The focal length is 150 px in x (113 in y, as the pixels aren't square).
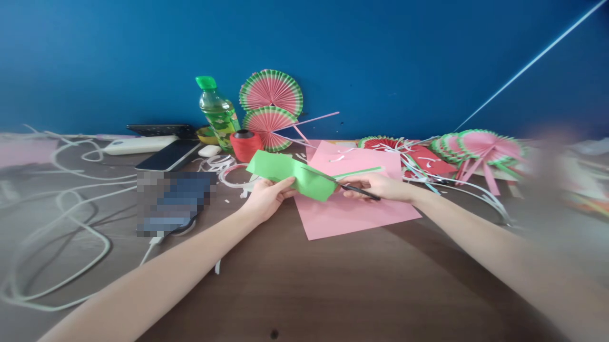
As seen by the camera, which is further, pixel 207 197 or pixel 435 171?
pixel 435 171

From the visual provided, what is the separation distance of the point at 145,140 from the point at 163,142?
5.0cm

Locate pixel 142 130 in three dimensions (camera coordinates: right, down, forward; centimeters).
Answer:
(-41.3, -14.8, 40.1)

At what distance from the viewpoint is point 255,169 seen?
0.871 feet

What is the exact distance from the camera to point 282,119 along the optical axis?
1.216 feet

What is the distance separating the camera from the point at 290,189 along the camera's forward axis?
0.898 feet

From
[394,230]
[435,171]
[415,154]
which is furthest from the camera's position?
[415,154]

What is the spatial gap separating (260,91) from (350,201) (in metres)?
0.371

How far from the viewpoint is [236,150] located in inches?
13.76

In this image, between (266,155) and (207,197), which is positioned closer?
(266,155)

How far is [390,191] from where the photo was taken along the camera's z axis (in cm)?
22.7

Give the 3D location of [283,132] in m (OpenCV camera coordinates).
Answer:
(-0.047, -0.156, 0.446)

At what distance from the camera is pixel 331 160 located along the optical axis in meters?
0.376

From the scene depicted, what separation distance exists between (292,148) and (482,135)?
0.495m

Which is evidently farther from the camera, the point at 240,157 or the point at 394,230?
the point at 240,157

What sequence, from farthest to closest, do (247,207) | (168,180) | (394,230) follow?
(168,180), (394,230), (247,207)

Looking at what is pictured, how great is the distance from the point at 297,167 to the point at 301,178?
0.026 meters

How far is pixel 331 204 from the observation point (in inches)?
11.30

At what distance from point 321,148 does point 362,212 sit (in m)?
0.232

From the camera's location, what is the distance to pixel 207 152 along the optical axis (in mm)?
387

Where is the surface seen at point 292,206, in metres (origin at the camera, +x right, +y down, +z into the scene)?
(-0.012, 0.086, 0.285)

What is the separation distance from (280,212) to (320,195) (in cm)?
8.5

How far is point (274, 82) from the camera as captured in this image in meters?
0.324
